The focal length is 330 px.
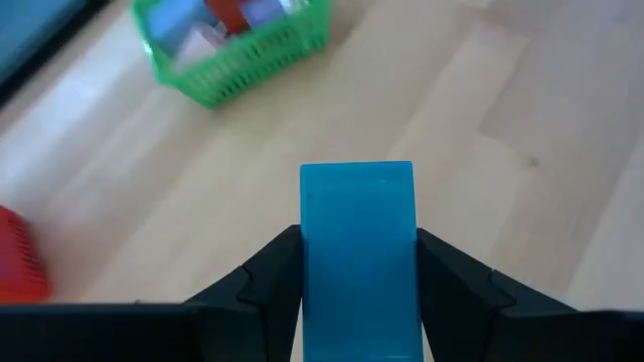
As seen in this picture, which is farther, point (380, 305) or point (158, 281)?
point (158, 281)

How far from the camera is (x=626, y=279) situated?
7.59 inches

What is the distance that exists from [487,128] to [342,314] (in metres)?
0.206

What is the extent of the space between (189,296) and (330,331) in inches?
7.10

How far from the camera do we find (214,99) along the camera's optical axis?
28.7 centimetres

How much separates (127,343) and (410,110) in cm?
25.3

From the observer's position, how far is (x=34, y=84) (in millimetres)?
350

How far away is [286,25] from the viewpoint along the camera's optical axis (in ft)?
0.835

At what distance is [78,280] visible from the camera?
10.08 inches

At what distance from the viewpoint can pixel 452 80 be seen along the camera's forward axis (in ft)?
0.860

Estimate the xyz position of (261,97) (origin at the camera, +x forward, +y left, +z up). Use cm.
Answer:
(29.0, 5.7, 7.8)

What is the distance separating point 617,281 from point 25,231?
441mm

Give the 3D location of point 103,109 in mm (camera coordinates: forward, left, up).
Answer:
(319, 220, 74)

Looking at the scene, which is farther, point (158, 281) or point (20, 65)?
point (20, 65)

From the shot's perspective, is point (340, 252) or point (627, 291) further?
point (627, 291)

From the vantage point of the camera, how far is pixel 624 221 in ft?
0.669

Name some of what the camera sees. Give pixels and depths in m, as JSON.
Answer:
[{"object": "blue block", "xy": [358, 241], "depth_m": 0.095}]

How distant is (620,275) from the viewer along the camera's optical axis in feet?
0.636
